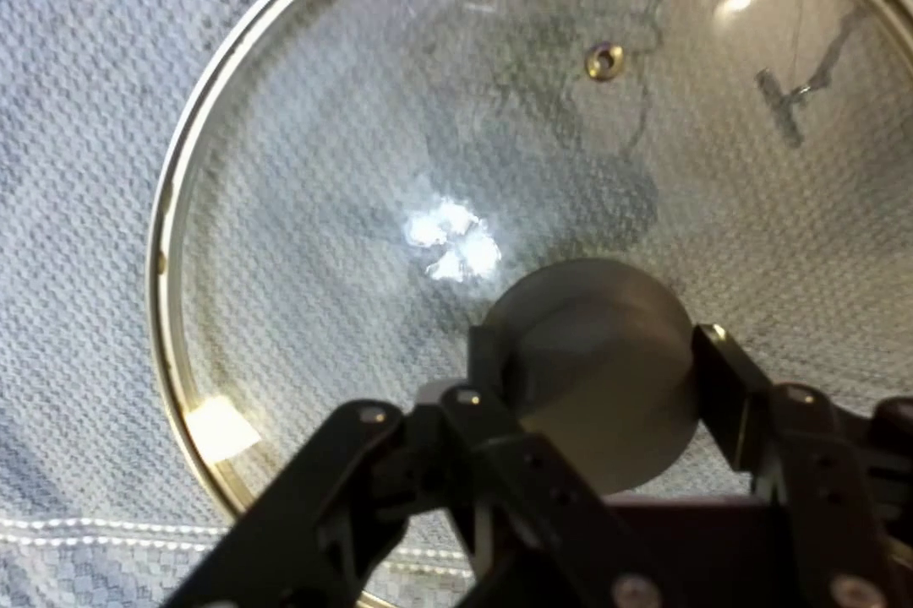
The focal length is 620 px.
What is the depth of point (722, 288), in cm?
21.8
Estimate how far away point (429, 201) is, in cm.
20.9
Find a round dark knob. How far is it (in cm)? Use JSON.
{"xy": [599, 421], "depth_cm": 15.4}
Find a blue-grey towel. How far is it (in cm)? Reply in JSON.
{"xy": [41, 296], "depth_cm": 22.6}
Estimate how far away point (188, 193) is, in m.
0.201
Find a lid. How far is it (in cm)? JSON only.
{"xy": [303, 253], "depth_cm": 21.5}
